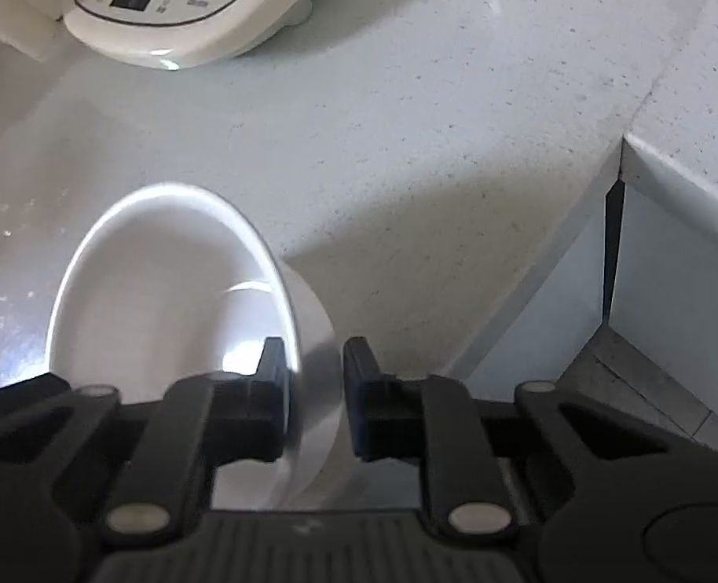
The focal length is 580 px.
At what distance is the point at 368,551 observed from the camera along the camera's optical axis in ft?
0.184

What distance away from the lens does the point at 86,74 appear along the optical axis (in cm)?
28.8

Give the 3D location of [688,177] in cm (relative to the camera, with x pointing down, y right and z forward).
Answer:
(-3.2, 10.6, 16.2)

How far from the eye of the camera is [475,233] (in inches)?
7.37

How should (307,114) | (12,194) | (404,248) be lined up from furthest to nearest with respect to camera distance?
(12,194) → (307,114) → (404,248)

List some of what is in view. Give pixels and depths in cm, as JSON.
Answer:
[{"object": "white bowl", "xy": [161, 292], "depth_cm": 17.8}, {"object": "white counter", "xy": [459, 80], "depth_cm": 19.8}]

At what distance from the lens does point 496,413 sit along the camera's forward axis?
0.307 ft

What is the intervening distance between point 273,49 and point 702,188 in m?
0.181

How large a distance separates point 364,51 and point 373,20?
0.050 ft

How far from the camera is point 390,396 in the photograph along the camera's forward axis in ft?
0.339

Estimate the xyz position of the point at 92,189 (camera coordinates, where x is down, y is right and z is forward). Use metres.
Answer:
(-0.048, -0.133, 0.265)

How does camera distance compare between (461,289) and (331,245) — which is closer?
(461,289)

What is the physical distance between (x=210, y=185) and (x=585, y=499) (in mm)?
206

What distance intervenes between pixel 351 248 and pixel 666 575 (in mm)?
165

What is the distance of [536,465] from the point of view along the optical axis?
8.2cm

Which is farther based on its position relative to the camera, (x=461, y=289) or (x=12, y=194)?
(x=12, y=194)

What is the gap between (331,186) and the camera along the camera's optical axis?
0.696 ft

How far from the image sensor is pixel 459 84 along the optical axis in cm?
19.8
